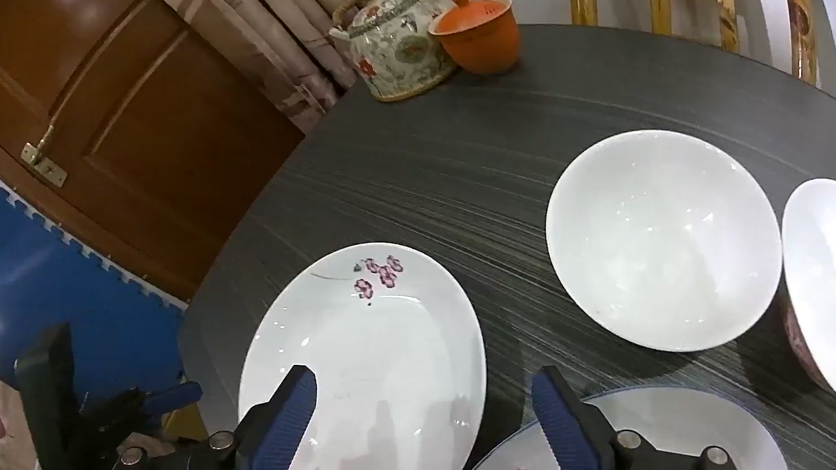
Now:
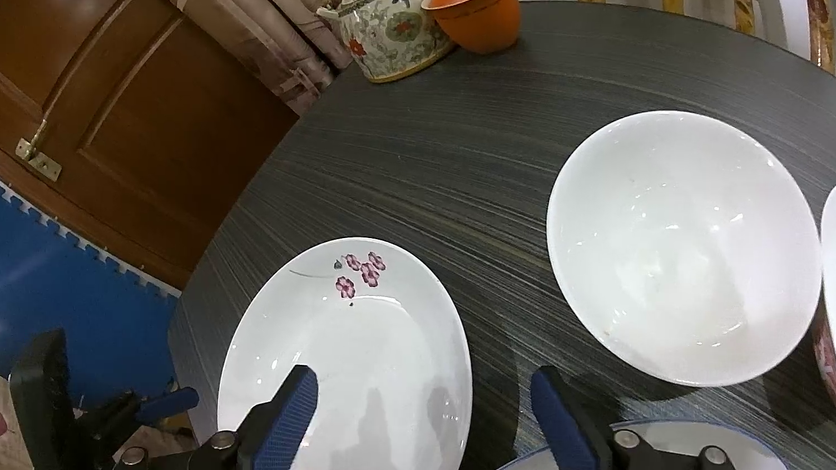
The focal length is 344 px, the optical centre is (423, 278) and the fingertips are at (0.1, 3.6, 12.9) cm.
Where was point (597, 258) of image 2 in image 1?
[591, 258]
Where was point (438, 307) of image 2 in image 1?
[454, 305]
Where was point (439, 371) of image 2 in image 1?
[453, 361]
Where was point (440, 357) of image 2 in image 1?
[453, 348]
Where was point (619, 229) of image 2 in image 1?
[610, 233]
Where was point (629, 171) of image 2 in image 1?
[616, 182]
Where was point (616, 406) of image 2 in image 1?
[610, 384]
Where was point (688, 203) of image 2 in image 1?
[669, 208]
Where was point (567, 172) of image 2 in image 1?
[562, 185]
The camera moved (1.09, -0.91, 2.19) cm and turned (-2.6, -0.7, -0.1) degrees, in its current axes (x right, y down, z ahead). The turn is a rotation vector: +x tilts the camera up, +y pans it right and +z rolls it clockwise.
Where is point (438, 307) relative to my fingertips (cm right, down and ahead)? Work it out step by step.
In image 1: (454, 305)
Lens distortion: small
Without the rotation = (454, 305) rotated by (2.6, 0.7, 0.1) degrees = (458, 289)
Disparity in x = 458 - 438 = 20 px
Pixels from centre = 458 - 423 = 35 px
Depth = (focal length * move right - pixels from centre * move ahead) / disparity = (344 * 1.09 - 35 * 2.19) / 20 = (374.96 - 76.65) / 20 = 298.31 / 20 = 14.9 cm
Right of the camera = (x - centre x) * depth / focal length = (438 - 423) * 14.9 / 344 = 0.6 cm
Down from the camera = (y - centre y) * depth / focal length = (307 - 278) * 14.9 / 344 = 1.3 cm
Offset = (right, down, depth) - fingertips = (0.6, 1.3, 14.9) - (0.1, 3.6, 12.9) = (0.5, -2.3, 2.0) cm
Between the fingers? no
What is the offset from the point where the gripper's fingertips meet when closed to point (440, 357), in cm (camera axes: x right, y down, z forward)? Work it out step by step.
In image 1: (453, 348)
Lens distortion: small
Without the rotation = (453, 348) rotated by (2.6, 0.7, 0.1) degrees = (457, 332)
Disparity in y = 332 - 357 = -25 px
Pixels from centre = 332 - 278 = 54 px
Depth = (focal length * move down - pixels from centre * move ahead) / disparity = (344 * (-0.91) - 54 * 2.19) / (-25) = (-313.04 - 118.26) / (-25) = -431.3 / (-25) = 17.3 cm
Right of the camera: about 0.9 cm
Down from the camera: about 4.1 cm
Offset = (right, down, depth) - fingertips = (0.9, 4.1, 17.3) - (0.1, 3.6, 12.9) = (0.8, 0.5, 4.4) cm
Between the fingers? no
